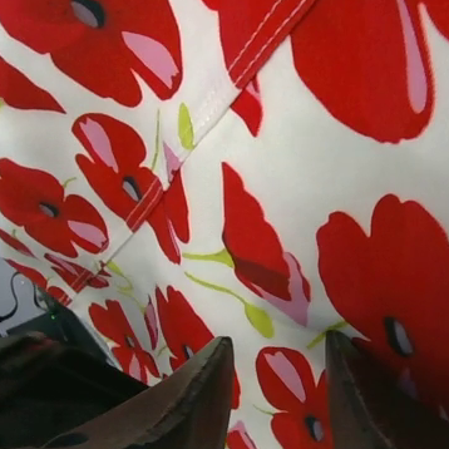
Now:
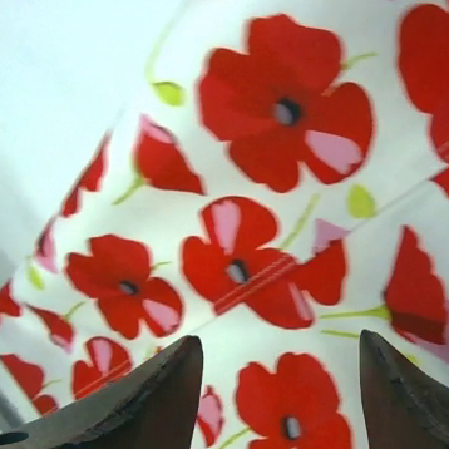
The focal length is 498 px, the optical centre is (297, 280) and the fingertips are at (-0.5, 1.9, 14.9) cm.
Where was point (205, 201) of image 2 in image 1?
[69, 119]
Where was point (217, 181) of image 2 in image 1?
[66, 97]
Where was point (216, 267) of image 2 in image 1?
[114, 185]
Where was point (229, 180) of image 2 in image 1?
[77, 95]
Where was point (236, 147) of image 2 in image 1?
[60, 59]
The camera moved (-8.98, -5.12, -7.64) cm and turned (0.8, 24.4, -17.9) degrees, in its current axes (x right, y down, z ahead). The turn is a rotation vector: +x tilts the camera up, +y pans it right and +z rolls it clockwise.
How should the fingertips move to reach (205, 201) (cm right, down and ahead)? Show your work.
Match in image 1: (69, 119)
Lens distortion: small
Corrected for the turn = (69, 119) rotated by (-0.8, -24.4, 17.9) degrees = (-172, -50)
Parallax in x = -172 - 205 = -377 px
Pixels from centre = -172 - 297 = -469 px
Depth = (focal length · move right - pixels from centre · move ahead) / parallax = (498 · (-8.98) - (-469) · (-7.64)) / (-377) = (-4472.04 - 3583.16) / (-377) = -8055.2 / (-377) = 21.4 cm
Right of the camera = (x - centre x) · depth / focal length = (205 - 297) · 21.4 / 498 = -4.0 cm
Down from the camera = (y - centre y) · depth / focal length = (201 - 280) · 21.4 / 498 = -3.4 cm
From the fingertips = (right, down, depth) - fingertips = (-4.0, -3.4, 21.4) - (-0.5, 1.9, 14.9) = (-3.5, -5.3, 6.5) cm
Between the fingers? no
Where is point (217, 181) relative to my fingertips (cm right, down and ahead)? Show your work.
Match in image 1: (66, 97)
Lens distortion: small
Corrected for the turn = (66, 97) rotated by (-0.8, -24.4, 17.9) degrees = (-167, -78)
Parallax in x = -167 - 217 = -384 px
Pixels from centre = -167 - 297 = -464 px
Depth = (focal length · move right - pixels from centre · move ahead) / parallax = (498 · (-8.98) - (-464) · (-7.64)) / (-384) = (-4472.04 - 3544.96) / (-384) = -8017 / (-384) = 20.9 cm
Right of the camera = (x - centre x) · depth / focal length = (217 - 297) · 20.9 / 498 = -3.4 cm
Down from the camera = (y - centre y) · depth / focal length = (181 - 280) · 20.9 / 498 = -4.2 cm
From the fingertips = (right, down, depth) - fingertips = (-3.4, -4.2, 20.9) - (-0.5, 1.9, 14.9) = (-2.9, -6.1, 6.0) cm
Between the fingers? no
